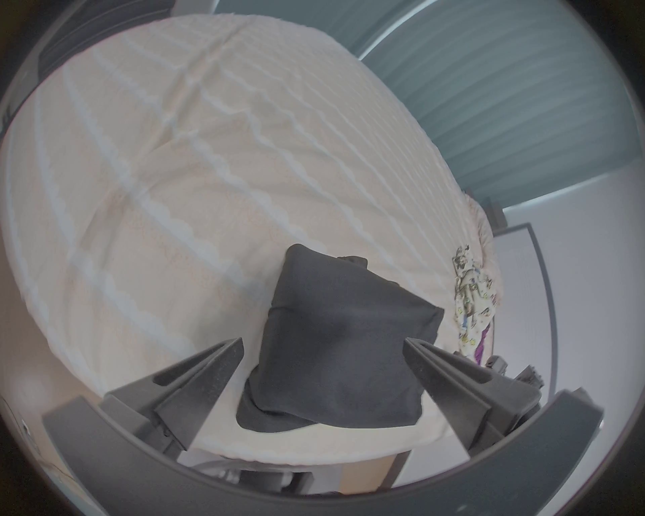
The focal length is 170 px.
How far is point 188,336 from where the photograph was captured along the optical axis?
11.0 centimetres

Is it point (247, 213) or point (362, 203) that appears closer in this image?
point (247, 213)

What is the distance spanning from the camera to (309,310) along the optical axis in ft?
0.468

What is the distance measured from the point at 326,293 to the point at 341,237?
0.297ft

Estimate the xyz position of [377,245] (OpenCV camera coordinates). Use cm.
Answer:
(8.7, -2.0, 26.4)

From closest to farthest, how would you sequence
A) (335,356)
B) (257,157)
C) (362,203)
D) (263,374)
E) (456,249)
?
(263,374)
(335,356)
(257,157)
(362,203)
(456,249)

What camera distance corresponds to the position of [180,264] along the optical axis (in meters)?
0.119

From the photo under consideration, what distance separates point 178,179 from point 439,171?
975 millimetres

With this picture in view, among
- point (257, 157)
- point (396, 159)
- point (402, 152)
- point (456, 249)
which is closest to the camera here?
point (257, 157)

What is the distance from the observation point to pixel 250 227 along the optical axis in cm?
16.0

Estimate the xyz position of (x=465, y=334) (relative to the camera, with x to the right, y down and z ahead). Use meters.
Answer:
(0.435, 0.231, 0.406)

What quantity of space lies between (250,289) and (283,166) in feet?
0.489

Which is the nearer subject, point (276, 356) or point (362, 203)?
point (276, 356)

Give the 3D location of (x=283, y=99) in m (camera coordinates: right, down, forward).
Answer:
(-0.064, -0.262, 0.222)

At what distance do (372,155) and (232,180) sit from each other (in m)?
0.300

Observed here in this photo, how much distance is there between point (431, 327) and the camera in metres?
0.276

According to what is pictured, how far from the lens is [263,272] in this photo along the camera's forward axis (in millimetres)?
158

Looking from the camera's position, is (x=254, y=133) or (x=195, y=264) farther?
(x=254, y=133)

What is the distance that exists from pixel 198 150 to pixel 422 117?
1547 millimetres

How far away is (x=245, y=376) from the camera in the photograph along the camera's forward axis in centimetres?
12.4

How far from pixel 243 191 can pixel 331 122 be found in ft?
0.799

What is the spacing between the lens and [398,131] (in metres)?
0.494

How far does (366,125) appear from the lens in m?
0.362
